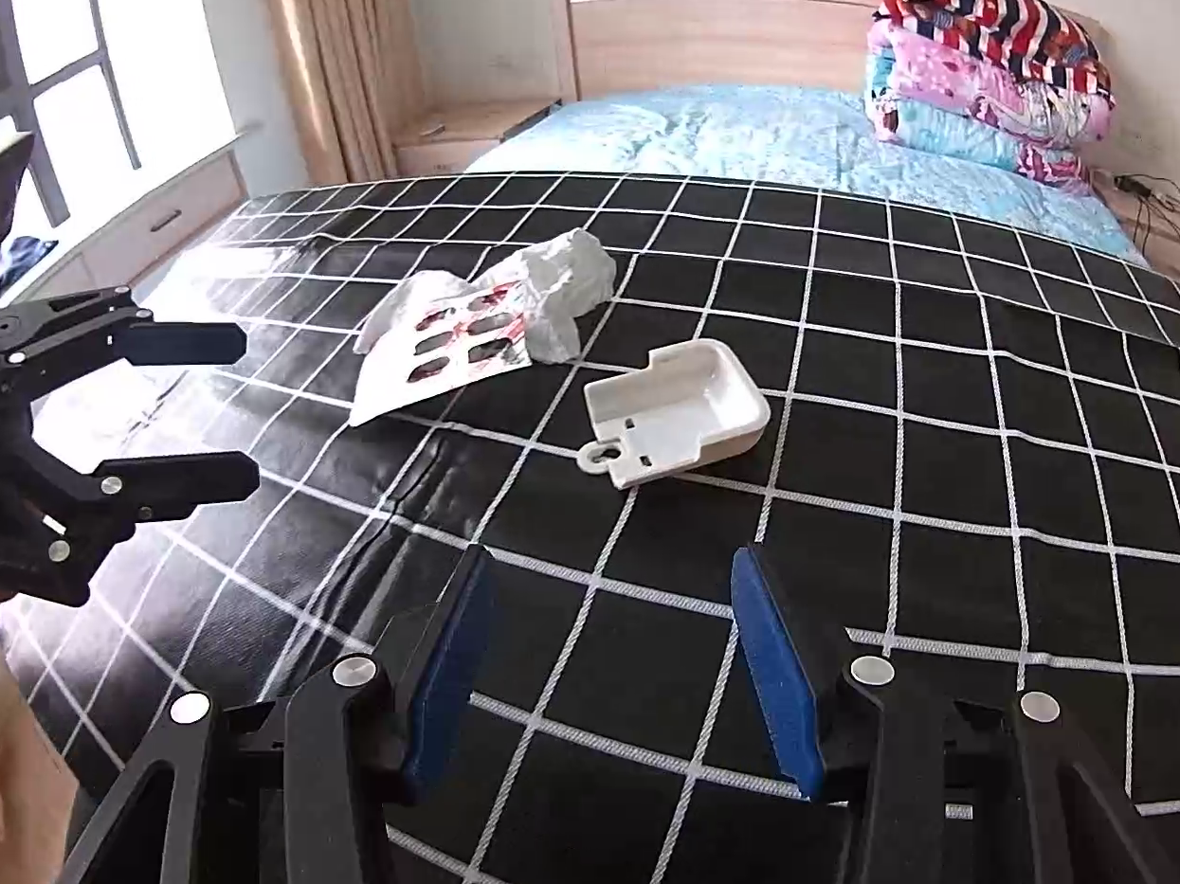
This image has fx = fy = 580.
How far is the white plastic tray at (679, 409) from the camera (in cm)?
22.7
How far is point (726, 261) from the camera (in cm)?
31.4
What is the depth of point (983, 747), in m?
0.061
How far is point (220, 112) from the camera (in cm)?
121.7
